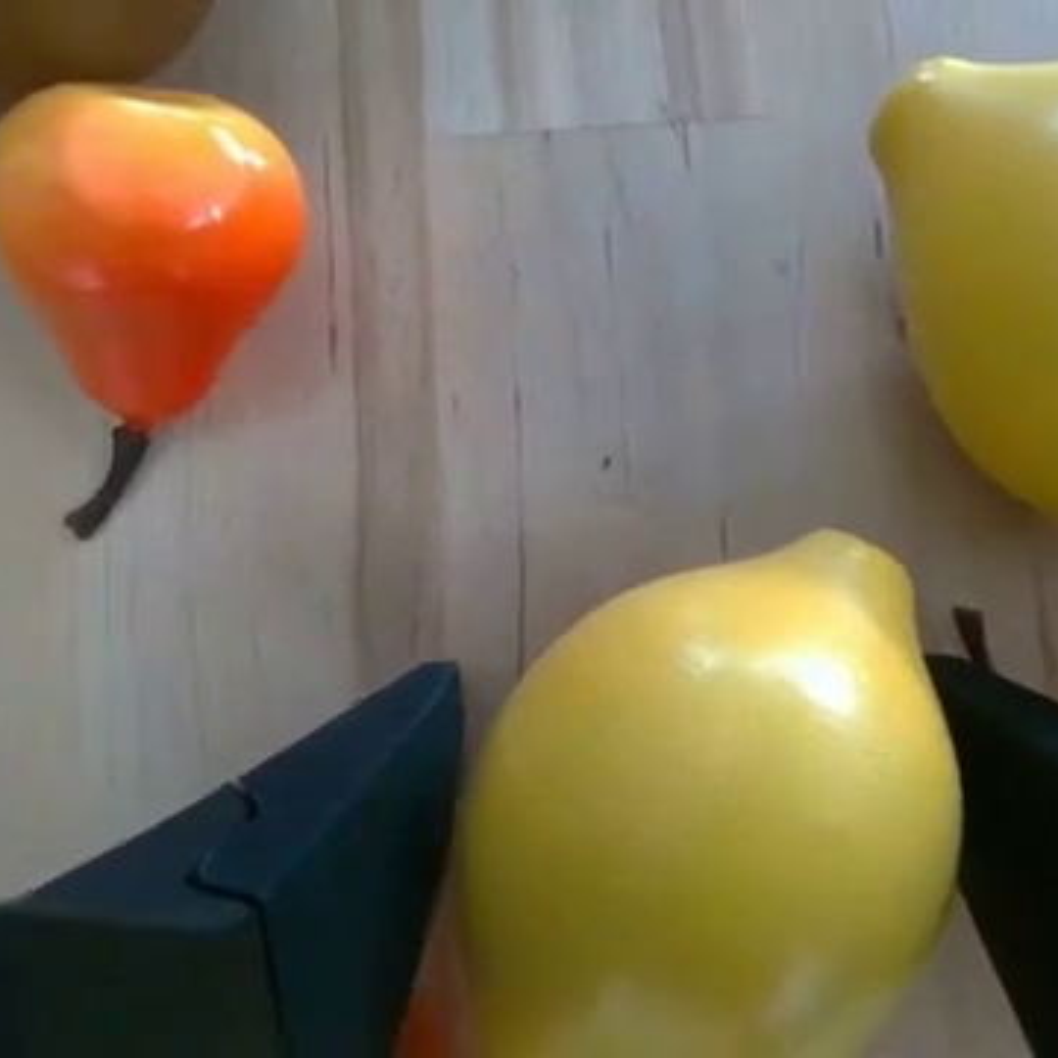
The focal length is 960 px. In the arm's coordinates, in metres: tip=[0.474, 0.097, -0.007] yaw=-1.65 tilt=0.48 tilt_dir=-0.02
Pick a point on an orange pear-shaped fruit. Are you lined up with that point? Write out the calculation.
Orange pear-shaped fruit: pixel (139, 218)
Where the gripper would land: (708, 691)
Error right in the picture ≈ -0.054 m
Error up in the picture ≈ 0.044 m
Picture right, in the arm's axes = (cos(yaw), sin(yaw)) = (cos(-1.65), sin(-1.65)) = (-0.079, -0.997)
Picture up, in the arm's axes = (-sin(yaw), cos(yaw)) = (0.997, -0.079)
Move = error right · picture right + error up · picture up = -0.054 · (-0.079, -0.997) + 0.044 · (0.997, -0.079) = (0.048, 0.050) m
Goal = tip + move = (0.474, 0.097) + (0.048, 0.050) = (0.522, 0.147) m
Length of the move = √(0.048² + 0.050²) = 0.069 m
Lined up (within 0.02 m)? 0.069 ≥ 0.02, so no
